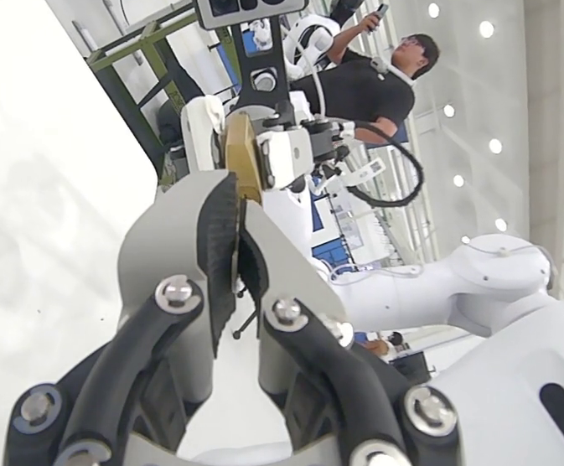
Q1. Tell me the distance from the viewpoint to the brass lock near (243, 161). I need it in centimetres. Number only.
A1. 14.4

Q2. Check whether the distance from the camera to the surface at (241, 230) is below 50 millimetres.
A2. No

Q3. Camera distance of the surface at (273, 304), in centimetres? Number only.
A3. 9.4

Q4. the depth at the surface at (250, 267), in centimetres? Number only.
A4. 11.5

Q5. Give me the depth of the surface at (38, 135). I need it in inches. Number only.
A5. 16.8

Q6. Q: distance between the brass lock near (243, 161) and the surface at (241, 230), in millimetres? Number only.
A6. 34

